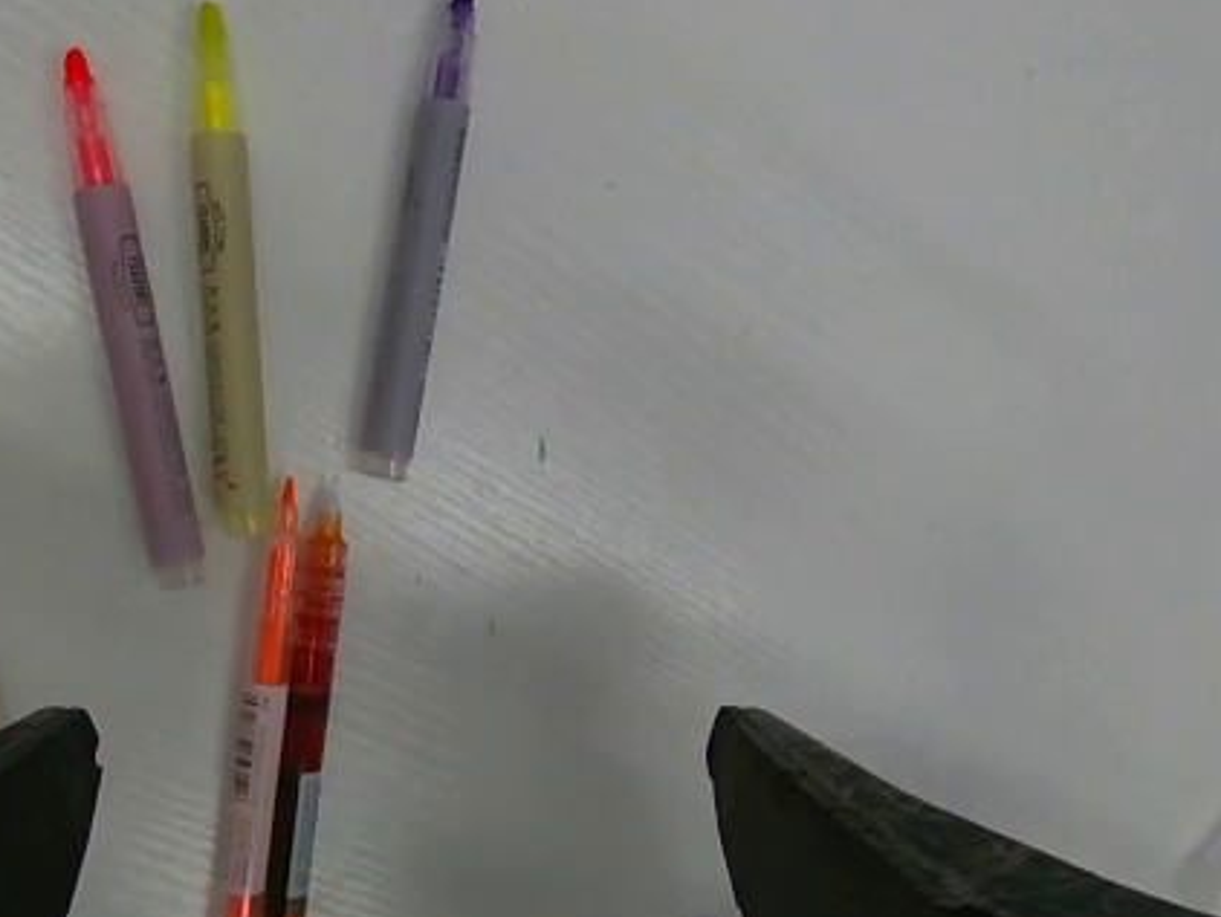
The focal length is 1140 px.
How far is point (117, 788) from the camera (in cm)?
24.4
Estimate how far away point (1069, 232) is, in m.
0.31
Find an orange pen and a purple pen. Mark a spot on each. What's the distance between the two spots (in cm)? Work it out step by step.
Orange pen: at (267, 692), depth ≈ 24.7 cm
Purple pen: at (105, 206), depth ≈ 21.5 cm
Difference across the image ≈ 9.9 cm
Depth difference = 24.7 - 21.5 = 3.2 cm
Distance = √(difference across the image² + depth difference²) = √(9.9² + 3.2²) = 10.4 cm
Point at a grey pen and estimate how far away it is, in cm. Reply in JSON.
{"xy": [415, 284], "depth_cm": 23.8}
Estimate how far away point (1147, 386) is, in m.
0.33
